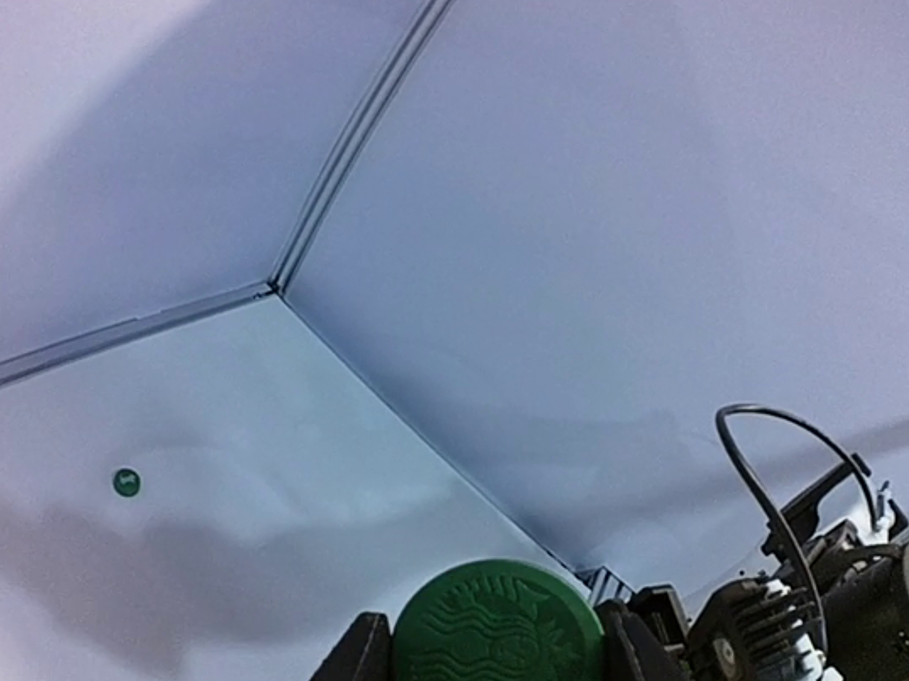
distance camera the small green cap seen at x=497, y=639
About 8.7 cm.
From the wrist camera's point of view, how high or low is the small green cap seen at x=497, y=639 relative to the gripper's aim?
Should be 0.5 cm up.
